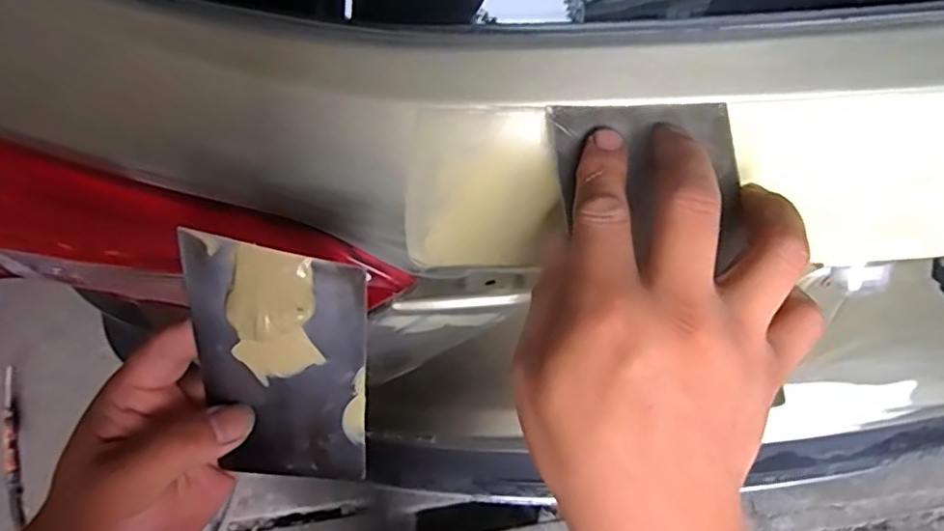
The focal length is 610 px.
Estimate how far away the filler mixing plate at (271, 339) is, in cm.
27.1
